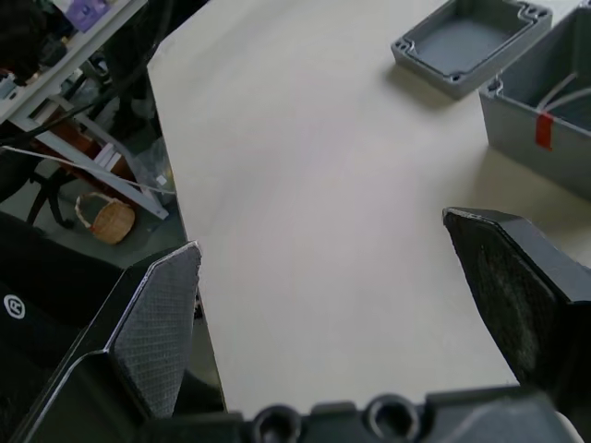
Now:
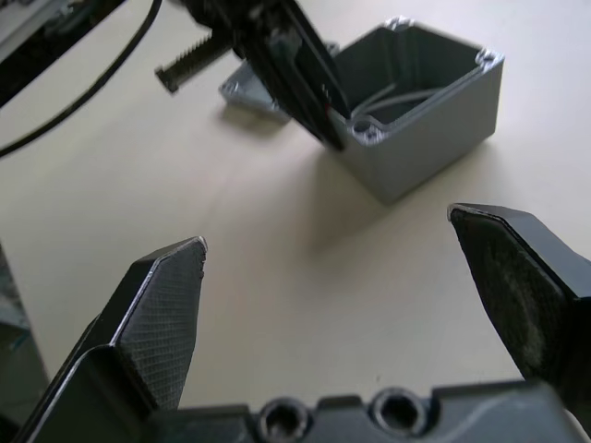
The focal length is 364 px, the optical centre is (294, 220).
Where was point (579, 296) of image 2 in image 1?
on the gripper
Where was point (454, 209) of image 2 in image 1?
on the gripper
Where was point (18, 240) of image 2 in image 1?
[188, 166]
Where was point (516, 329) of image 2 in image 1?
on the gripper
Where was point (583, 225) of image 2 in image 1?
out of view
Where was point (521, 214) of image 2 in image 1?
on the gripper
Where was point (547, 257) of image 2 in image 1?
on the gripper
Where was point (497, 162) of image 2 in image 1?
out of view
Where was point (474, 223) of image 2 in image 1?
on the gripper
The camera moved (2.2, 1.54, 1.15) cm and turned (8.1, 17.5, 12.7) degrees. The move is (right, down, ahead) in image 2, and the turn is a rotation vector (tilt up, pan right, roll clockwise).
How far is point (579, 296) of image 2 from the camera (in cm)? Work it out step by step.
In image 1: it moves with the camera, so can't triangulate
Depth by eye ≈ 5.7 cm
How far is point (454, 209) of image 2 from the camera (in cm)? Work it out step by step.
In image 1: it moves with the camera, so can't triangulate
Depth by eye ≈ 10.3 cm
